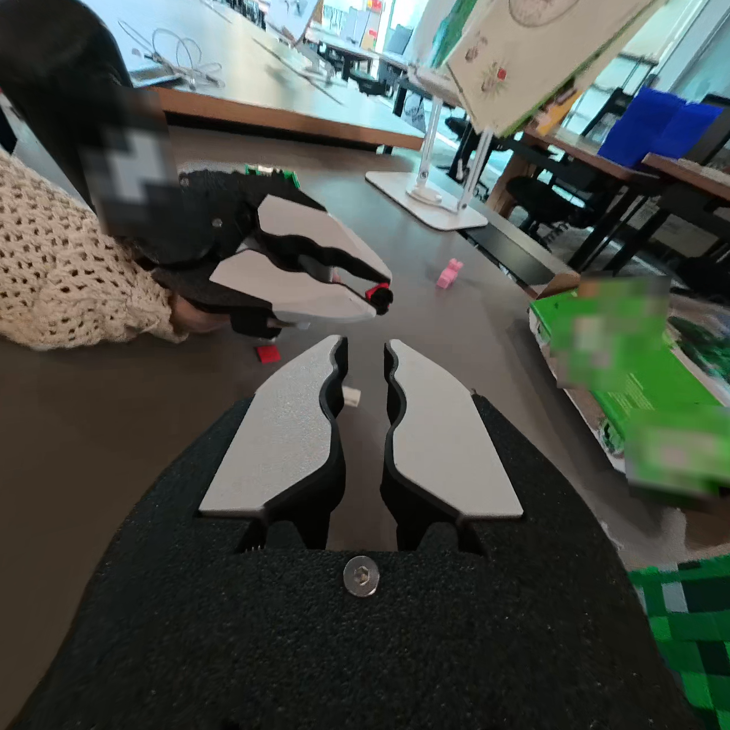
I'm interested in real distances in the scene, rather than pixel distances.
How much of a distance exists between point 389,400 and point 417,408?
0.016 m

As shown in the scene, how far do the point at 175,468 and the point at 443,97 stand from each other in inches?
26.10

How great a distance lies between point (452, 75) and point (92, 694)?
58.0cm

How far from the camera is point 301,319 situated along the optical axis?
17.3cm

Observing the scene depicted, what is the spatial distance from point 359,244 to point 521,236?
555mm

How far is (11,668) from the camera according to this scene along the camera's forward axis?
0.124 meters

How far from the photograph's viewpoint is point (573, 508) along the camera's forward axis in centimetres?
6.4

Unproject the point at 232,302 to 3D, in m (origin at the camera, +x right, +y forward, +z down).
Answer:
(-0.070, 0.163, -0.033)

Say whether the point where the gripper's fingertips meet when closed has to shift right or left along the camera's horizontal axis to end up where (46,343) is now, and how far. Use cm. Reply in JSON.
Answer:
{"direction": "left", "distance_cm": 21.3}

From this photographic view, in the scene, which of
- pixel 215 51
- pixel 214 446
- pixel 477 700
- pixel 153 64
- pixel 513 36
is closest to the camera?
pixel 477 700

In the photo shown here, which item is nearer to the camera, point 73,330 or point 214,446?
point 214,446

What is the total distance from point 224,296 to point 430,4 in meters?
0.692

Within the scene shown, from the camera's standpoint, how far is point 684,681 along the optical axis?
9.8 cm

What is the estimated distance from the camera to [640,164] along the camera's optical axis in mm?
1330

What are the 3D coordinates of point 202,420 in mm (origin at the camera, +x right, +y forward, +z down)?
(-111, 210, 38)

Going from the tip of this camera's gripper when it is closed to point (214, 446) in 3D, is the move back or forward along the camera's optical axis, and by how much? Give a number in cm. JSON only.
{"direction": "back", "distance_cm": 6.7}

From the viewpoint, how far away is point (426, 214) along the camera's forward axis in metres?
0.545

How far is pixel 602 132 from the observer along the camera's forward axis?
6.634 ft

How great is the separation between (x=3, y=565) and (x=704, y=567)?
0.291 meters

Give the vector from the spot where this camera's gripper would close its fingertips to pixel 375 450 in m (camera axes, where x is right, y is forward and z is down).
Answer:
(0.008, 0.083, 0.073)

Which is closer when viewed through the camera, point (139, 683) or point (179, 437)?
point (139, 683)

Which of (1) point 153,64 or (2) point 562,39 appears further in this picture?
(1) point 153,64

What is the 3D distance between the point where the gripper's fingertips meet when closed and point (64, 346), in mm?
217

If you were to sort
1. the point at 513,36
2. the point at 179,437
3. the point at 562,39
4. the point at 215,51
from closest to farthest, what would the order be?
the point at 179,437, the point at 562,39, the point at 513,36, the point at 215,51

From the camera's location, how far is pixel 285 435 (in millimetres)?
79

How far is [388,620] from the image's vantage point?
45 millimetres

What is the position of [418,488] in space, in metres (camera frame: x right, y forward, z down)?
(0.012, 0.067, 0.027)
